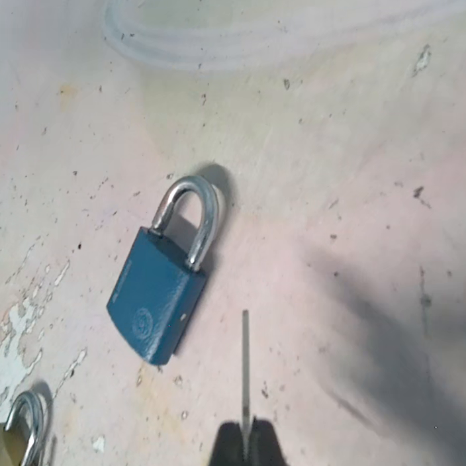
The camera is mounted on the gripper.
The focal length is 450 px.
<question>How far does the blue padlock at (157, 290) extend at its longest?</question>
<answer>63 mm.</answer>
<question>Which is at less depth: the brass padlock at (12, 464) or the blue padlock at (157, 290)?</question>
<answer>The blue padlock.</answer>
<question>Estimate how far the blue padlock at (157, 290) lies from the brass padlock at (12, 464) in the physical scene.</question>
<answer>125 mm.</answer>
